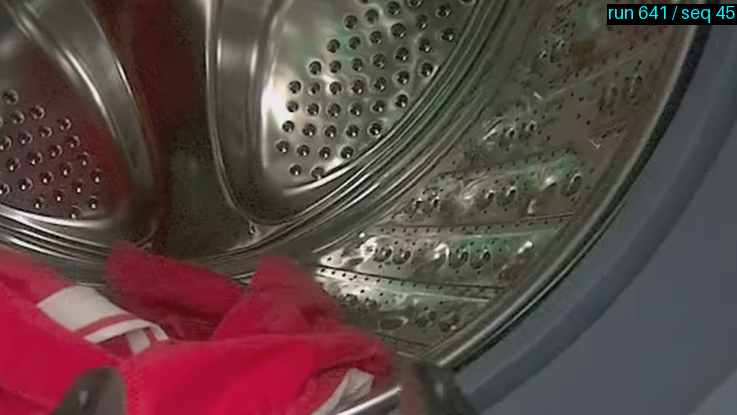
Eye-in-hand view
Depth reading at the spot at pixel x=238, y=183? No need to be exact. 487 mm
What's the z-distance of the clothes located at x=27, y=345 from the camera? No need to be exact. 210 mm
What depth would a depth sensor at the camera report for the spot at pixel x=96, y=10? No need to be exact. 410 mm
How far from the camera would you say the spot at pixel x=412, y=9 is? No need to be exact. 472 mm
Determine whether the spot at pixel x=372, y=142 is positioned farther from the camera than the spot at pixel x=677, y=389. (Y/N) Y
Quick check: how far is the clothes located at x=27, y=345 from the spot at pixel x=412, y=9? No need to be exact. 340 mm
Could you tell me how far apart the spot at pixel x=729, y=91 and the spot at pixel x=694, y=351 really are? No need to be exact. 62 mm
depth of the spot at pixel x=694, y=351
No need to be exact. 178 mm
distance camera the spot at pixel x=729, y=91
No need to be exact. 181 mm
